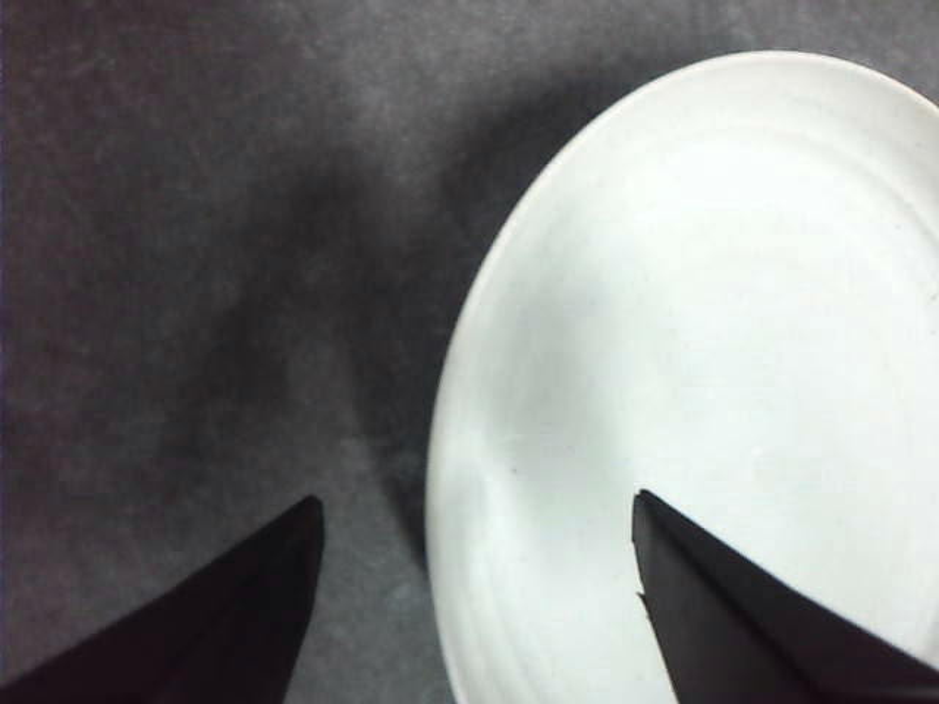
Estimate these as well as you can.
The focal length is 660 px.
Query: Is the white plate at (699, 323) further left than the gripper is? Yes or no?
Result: No.
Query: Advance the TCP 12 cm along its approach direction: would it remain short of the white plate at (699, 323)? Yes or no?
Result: No.
